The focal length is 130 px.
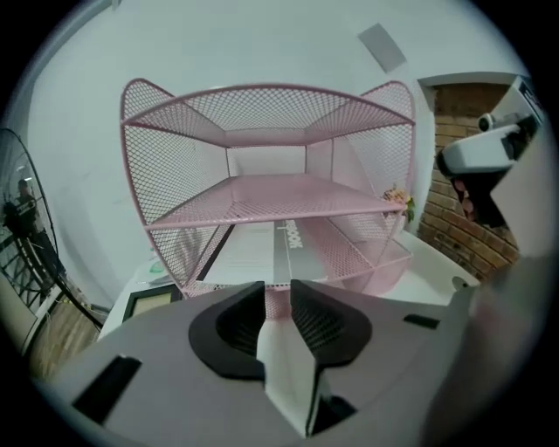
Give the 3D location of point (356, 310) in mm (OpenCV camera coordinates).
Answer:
(38, 44, 52)

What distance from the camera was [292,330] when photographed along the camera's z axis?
0.469 ft

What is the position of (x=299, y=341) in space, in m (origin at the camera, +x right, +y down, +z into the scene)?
(0.025, 0.150, 0.129)

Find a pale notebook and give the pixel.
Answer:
(258,254)

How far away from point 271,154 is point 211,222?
0.337m

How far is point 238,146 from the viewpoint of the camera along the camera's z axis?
323 millimetres

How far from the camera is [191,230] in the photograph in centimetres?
31.7

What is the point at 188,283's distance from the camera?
12.0 centimetres

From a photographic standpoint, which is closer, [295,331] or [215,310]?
[215,310]

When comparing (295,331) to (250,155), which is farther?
(250,155)

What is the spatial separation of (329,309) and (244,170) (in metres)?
0.394

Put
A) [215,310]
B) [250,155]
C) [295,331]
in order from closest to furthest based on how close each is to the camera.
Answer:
[215,310] < [295,331] < [250,155]

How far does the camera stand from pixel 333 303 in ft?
0.200

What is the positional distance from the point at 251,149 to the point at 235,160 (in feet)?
0.187

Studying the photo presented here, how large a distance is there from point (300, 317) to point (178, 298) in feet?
0.669

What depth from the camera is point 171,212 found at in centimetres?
10.5

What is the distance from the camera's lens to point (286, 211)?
9.2cm

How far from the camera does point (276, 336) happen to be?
0.448ft
